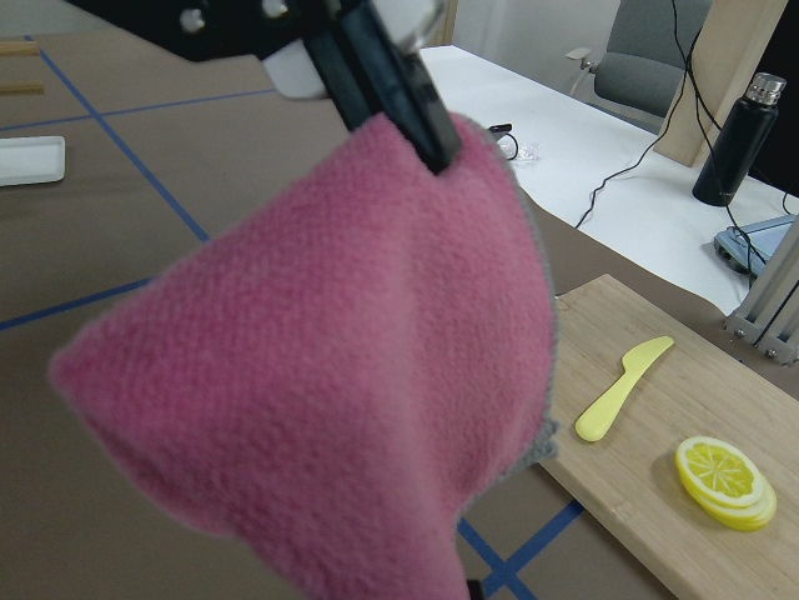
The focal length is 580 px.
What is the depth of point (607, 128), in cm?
132.2
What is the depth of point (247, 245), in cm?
10.9
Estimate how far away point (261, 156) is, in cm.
78.2
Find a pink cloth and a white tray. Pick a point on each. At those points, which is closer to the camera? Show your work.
Pink cloth: at (315, 390), depth: about 10.4 cm
White tray: at (29, 159), depth: about 70.1 cm
Depths: 10.4 < 70.1
Closer: pink cloth
